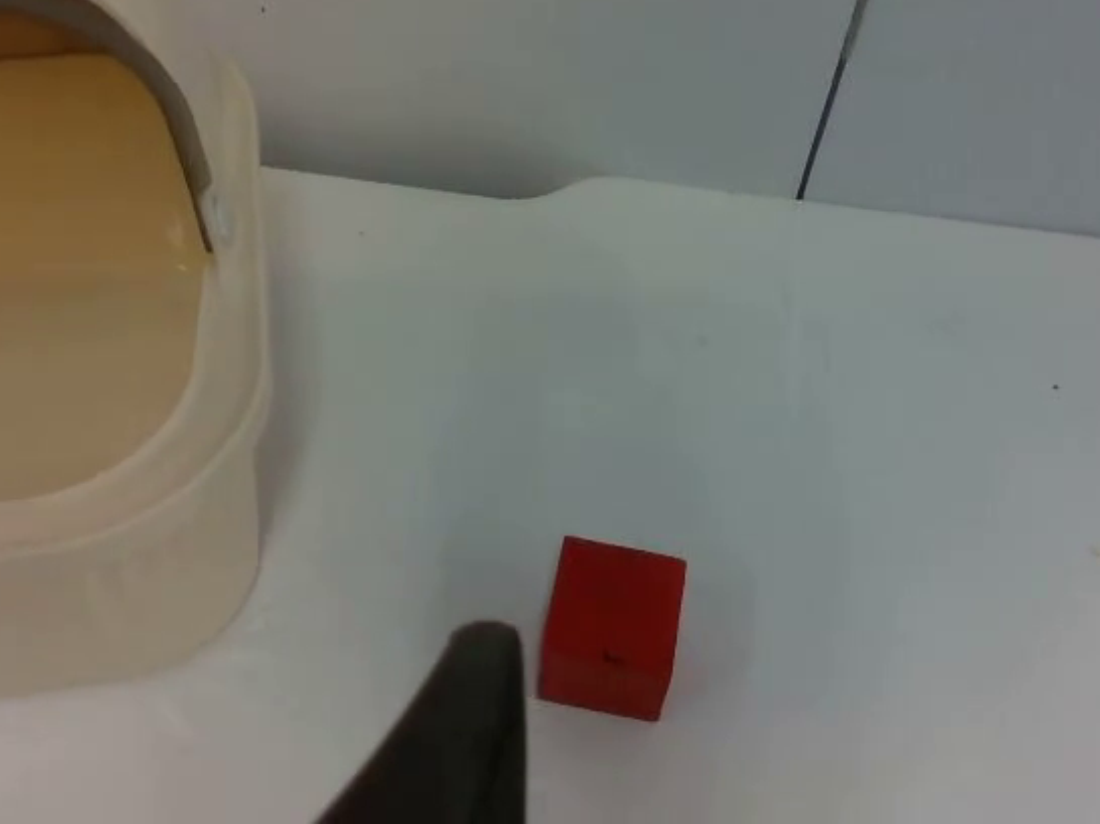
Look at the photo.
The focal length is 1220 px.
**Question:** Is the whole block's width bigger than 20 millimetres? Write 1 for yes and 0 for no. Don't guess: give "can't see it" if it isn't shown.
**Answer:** 1

